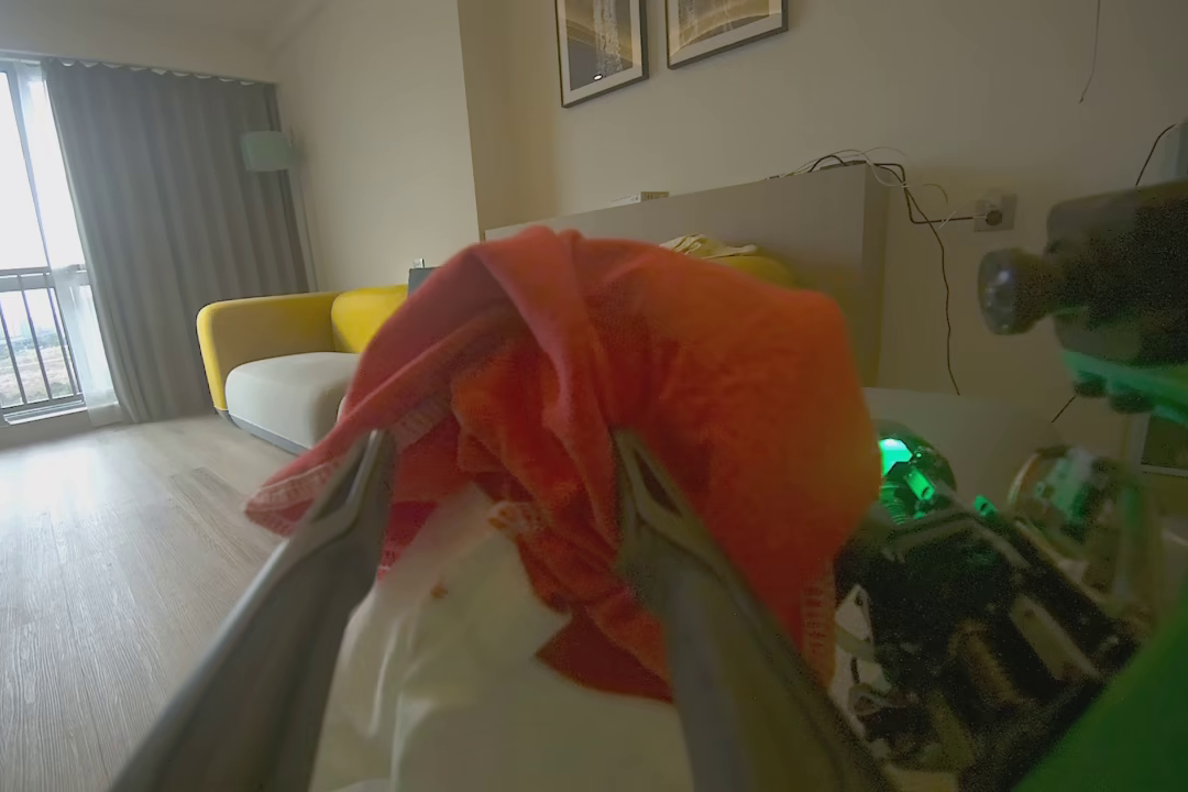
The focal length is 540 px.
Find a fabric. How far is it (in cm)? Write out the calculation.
Location: (188, 227)
Endpoints: (83, 245), (290, 199)
Size in the image = √((290 - 83)² + (245 - 199)²) = 212 px
True size ≈ 115.1 cm
Distance = focal length · true size / size in the image = 540 · 115.1 / 212 = 293.2 cm
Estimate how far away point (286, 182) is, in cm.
343.1
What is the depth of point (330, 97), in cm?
296.2
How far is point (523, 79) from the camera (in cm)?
235.6
